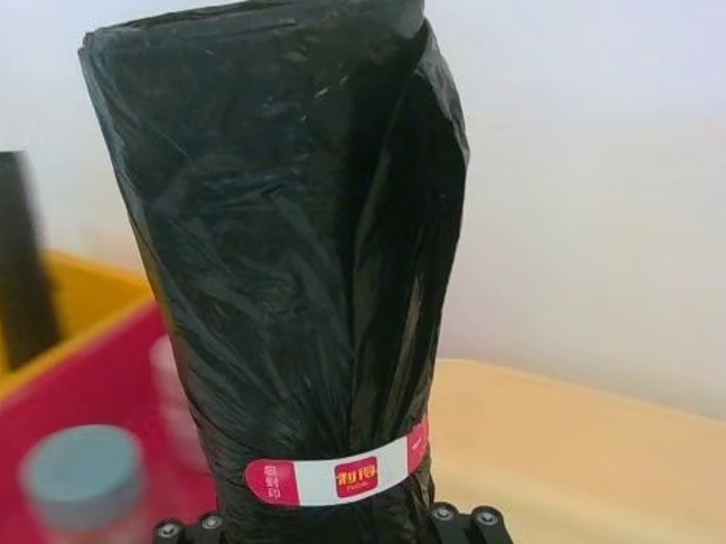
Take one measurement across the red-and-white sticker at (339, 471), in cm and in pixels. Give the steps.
Physical span ≈ 3.3 cm
Edge pixels: (254, 493), (427, 449)
Apparent span = √((427 - 254)² + (493 - 449)²) = 179 px
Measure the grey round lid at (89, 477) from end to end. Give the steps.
Physical span ≈ 4.9 cm
Edge pixels: (24, 486), (141, 470)
Apparent span = √((141 - 24)² + (486 - 470)²) = 118 px
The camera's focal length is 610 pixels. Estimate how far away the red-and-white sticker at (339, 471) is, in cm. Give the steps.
Distance = focal length × physical span / apparent span = 610 × 3.3 / 179 = 11.2 cm
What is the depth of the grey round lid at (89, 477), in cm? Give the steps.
Distance = focal length × physical span / apparent span = 610 × 4.9 / 118 = 25.3 cm
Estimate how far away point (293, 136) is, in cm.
7.6
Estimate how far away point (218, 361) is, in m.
0.10
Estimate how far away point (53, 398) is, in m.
0.36
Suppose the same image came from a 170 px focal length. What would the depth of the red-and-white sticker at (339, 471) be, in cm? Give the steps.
Distance = focal length × physical span / apparent span = 170 × 3.3 / 179 = 3.1 cm
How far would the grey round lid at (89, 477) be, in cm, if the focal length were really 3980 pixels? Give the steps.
Distance = focal length × physical span / apparent span = 3980 × 4.9 / 118 = 165.3 cm
